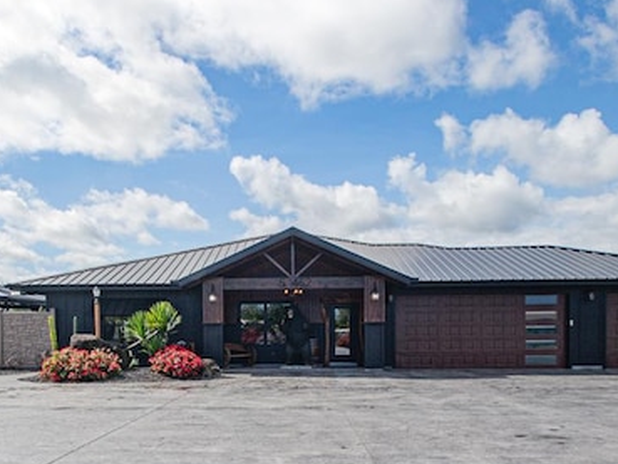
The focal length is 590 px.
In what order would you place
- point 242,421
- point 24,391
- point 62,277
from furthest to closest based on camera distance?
point 62,277, point 24,391, point 242,421

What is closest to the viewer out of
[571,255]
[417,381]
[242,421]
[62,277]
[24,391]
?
[242,421]

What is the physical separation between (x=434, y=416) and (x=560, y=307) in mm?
11002

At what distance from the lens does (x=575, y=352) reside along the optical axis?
64.0 feet

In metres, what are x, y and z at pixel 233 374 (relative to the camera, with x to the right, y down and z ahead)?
(-2.20, 4.15, 16.99)

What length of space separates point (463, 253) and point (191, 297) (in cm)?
1018

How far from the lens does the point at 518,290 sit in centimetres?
1949

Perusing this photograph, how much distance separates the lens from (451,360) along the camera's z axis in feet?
62.8

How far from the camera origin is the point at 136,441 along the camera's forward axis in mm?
7657

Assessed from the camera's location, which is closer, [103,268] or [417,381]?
[417,381]

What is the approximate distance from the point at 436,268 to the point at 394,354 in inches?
128

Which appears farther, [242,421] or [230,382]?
[230,382]

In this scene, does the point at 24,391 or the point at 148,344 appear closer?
the point at 24,391

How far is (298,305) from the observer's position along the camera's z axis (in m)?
20.7

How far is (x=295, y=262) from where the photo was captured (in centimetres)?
1899

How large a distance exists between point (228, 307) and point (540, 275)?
9.80 meters

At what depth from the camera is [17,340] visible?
58.7 feet

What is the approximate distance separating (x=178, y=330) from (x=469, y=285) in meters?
9.18

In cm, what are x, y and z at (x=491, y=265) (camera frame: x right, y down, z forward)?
(593, 115, 2056)

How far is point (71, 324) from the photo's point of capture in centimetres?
1852

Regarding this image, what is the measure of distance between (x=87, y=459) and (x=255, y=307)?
45.4ft

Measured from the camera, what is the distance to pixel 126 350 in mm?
17235

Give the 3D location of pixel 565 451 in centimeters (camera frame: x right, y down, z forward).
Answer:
(316, 275, 780)
